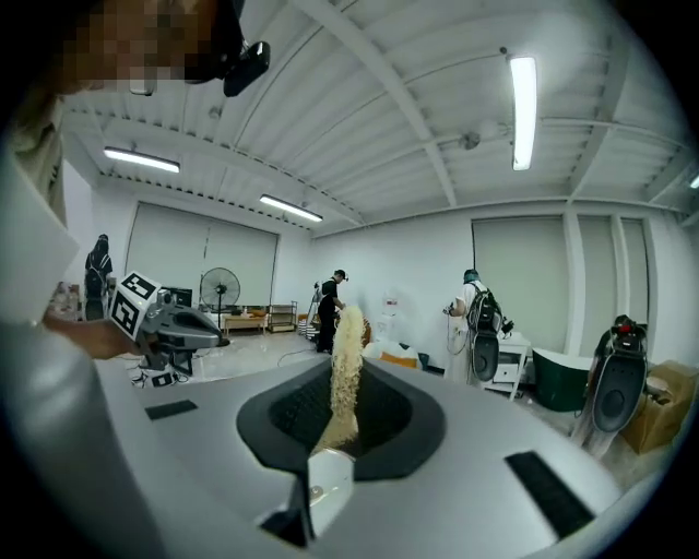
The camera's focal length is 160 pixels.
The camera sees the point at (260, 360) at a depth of 2.3 meters.
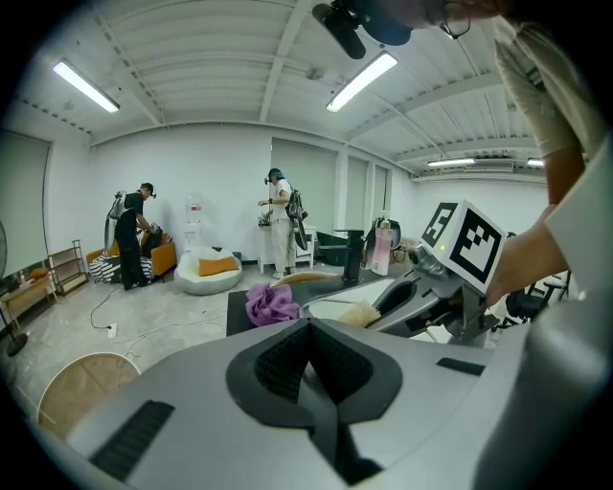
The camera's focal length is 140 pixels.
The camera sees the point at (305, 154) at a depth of 2.8 meters.
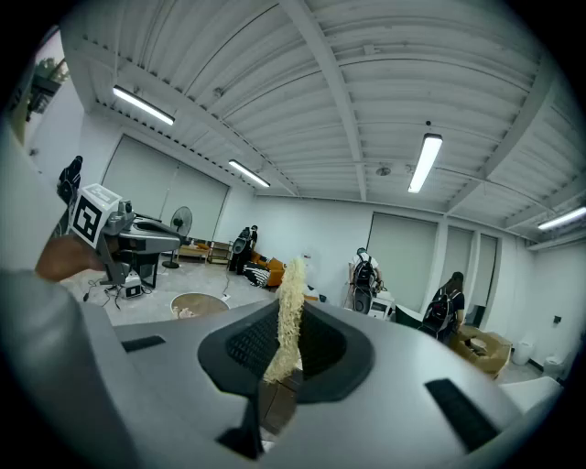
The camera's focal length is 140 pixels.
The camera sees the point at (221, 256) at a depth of 4.4 meters.
